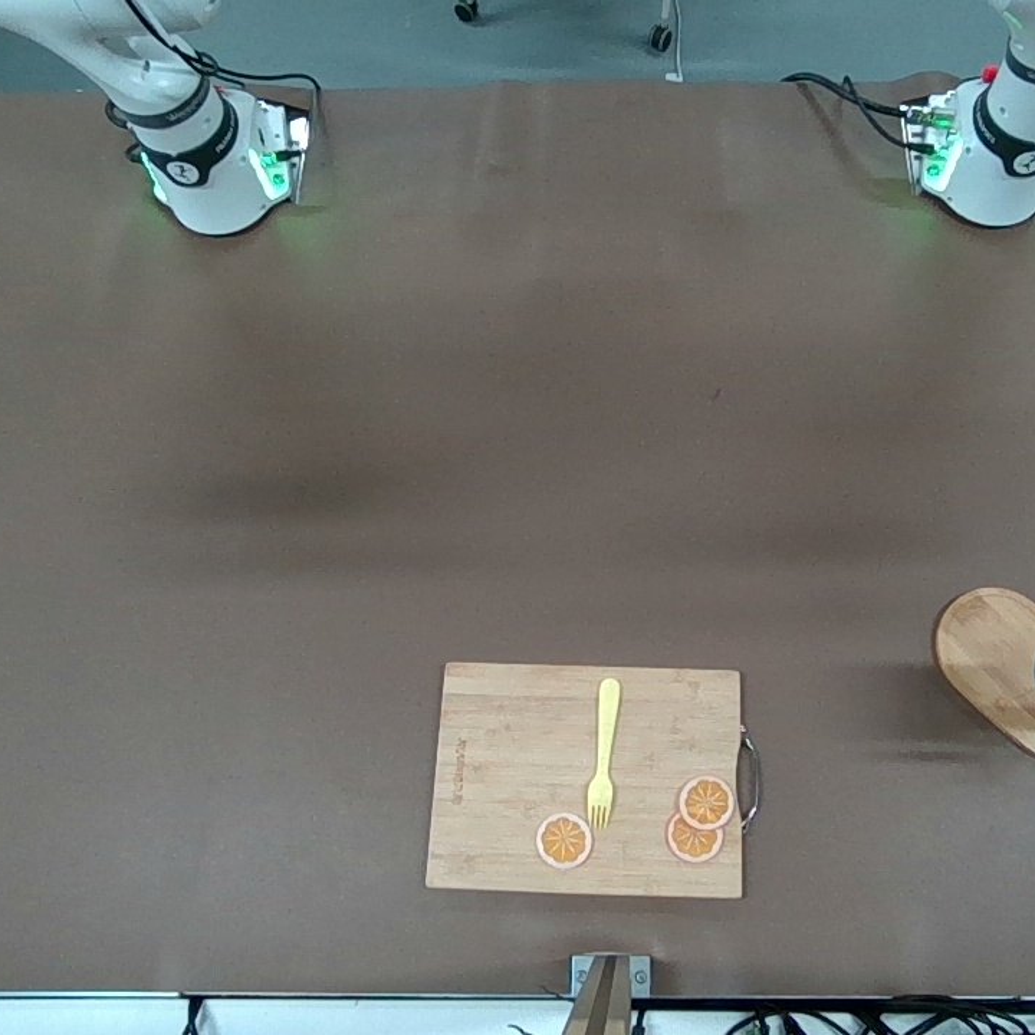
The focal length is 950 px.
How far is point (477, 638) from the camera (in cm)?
109.1
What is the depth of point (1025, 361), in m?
1.20
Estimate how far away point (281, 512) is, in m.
1.15
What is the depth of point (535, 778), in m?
1.02
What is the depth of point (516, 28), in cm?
249.1
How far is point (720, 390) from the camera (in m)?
1.20
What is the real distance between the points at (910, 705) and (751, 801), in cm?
21.0
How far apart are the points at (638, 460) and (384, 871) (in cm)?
54.8
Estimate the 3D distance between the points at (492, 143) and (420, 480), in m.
0.52
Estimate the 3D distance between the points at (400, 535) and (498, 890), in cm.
41.9
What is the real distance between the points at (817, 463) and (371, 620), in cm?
56.6
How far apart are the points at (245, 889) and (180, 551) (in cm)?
39.9
